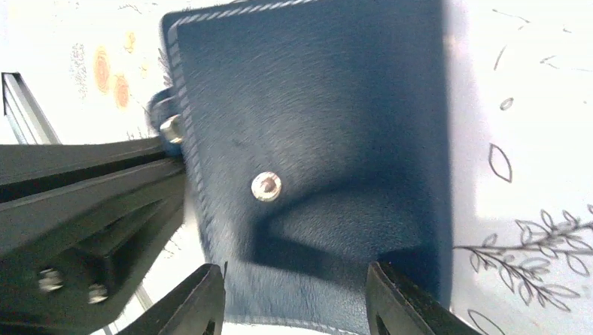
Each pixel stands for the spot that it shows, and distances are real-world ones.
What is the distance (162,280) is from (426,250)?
194mm

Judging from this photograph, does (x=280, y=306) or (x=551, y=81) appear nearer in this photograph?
(x=551, y=81)

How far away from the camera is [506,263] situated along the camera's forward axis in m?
0.084

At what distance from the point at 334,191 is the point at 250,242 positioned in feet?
0.102

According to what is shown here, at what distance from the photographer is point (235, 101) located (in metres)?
0.091

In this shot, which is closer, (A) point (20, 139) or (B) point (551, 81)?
(B) point (551, 81)

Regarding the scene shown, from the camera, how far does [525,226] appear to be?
80 millimetres

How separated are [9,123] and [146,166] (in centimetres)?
60.0

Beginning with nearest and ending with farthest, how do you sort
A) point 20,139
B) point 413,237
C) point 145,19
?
point 413,237 → point 145,19 → point 20,139

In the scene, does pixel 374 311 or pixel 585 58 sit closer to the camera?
pixel 585 58

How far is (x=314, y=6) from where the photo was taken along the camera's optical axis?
0.266 feet

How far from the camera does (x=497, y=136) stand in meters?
0.082

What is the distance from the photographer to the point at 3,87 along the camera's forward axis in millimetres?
524

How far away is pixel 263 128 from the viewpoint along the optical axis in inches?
3.59

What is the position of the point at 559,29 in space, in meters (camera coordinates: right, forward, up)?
(0.059, 0.072, 0.031)

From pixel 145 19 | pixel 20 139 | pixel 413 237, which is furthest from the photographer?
pixel 20 139

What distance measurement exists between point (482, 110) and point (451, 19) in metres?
0.026

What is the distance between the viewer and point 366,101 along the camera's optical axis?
0.277 ft

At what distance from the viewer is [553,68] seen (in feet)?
0.241

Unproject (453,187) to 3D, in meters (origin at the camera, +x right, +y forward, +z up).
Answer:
(0.044, 0.090, -0.006)

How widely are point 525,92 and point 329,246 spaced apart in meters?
0.064

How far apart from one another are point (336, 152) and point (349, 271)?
0.117 ft

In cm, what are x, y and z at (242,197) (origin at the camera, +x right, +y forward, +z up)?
(-1.6, 9.7, -0.9)
